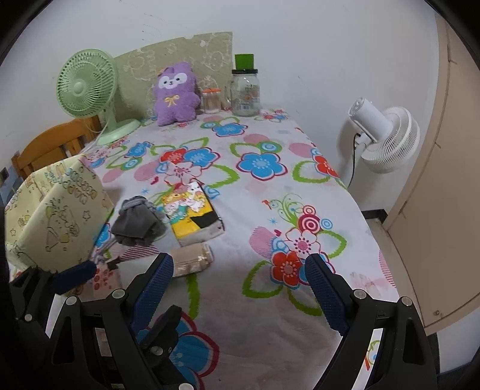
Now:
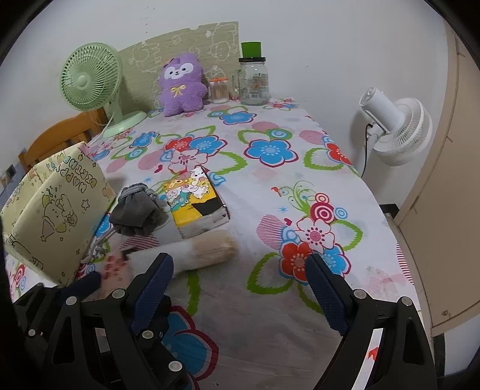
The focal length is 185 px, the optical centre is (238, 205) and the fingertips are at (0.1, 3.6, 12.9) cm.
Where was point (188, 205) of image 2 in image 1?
[186, 219]
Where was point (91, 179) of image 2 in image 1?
[91, 190]
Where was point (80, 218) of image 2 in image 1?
[82, 229]
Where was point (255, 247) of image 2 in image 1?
[248, 256]
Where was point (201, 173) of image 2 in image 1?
[197, 188]
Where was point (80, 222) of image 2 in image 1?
[81, 233]
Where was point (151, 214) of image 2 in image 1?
[152, 227]
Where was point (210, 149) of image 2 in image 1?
[203, 161]
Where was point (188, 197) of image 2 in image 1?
[186, 210]
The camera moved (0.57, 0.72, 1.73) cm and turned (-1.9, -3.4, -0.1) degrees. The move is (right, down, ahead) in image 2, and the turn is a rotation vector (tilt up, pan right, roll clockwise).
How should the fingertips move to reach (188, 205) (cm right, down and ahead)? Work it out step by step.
Match in image 1: (186, 219)
Lens distortion: too large to triangulate
Depth by eye ≈ 17.1 cm
Right of the camera ≈ -4.8 cm
Down from the camera ≈ 0.0 cm
From the fingertips = (right, down, depth) - fingertips = (-4.8, 0.0, 17.1) - (0.1, 3.6, 12.9) = (-4.9, -3.6, 4.2) cm
Between the fingers? no
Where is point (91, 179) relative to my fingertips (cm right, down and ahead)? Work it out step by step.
Match in image 1: (91, 190)
Lens distortion: too large to triangulate
Depth by eye ≈ 17.7 cm
Right of the camera ≈ -18.6 cm
Down from the camera ≈ -3.3 cm
From the fingertips = (right, down, depth) - fingertips = (-18.6, -3.3, 17.7) - (0.1, 3.6, 12.9) = (-18.7, -6.9, 4.8) cm
Between the fingers? no
